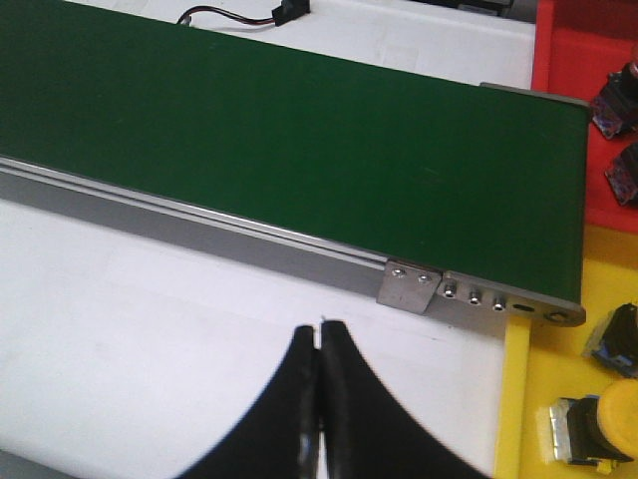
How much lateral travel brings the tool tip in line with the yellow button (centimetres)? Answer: right 14.6
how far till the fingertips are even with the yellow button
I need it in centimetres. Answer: 10.2
